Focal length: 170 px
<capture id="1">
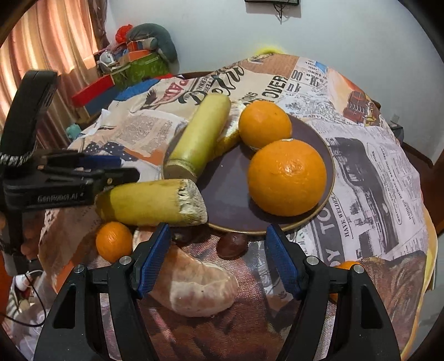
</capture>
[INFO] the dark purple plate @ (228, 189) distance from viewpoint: 171 mm.
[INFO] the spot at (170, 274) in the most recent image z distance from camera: 106 mm.
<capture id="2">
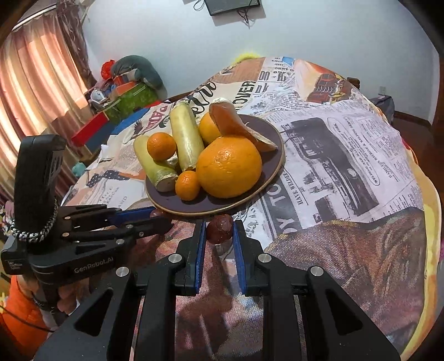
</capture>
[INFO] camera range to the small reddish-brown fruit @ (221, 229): 116 mm.
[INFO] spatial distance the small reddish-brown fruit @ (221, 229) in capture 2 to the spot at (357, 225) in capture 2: 134 mm.
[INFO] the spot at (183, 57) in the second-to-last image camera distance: 1295 mm.
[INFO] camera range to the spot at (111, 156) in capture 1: 187 mm.
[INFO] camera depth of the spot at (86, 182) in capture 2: 353 mm.
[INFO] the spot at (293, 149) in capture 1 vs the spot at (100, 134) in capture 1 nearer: The spot at (293, 149) in capture 1.
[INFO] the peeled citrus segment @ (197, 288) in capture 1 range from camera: 100 mm.
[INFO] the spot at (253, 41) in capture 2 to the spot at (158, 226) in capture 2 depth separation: 827 mm.
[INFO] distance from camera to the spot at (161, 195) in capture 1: 115 mm.
